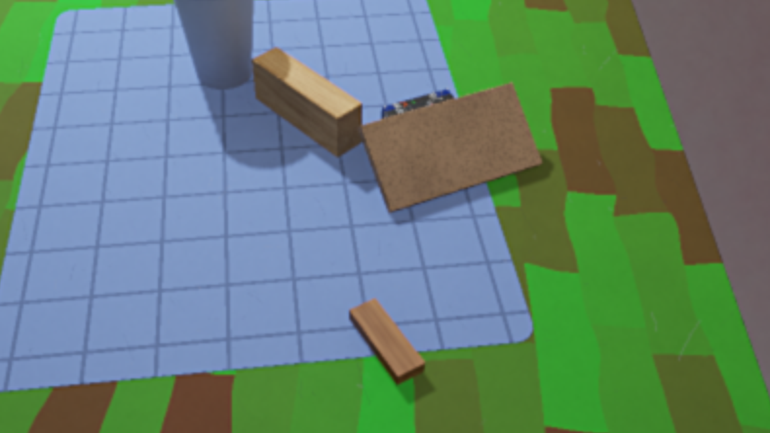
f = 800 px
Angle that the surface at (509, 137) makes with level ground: 34 deg
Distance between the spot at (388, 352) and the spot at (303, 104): 252 mm
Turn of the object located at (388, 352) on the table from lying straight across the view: 58 deg
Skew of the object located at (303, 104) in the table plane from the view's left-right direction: 45 deg
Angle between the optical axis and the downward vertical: 44 deg
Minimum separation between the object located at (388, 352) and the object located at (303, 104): 165 mm
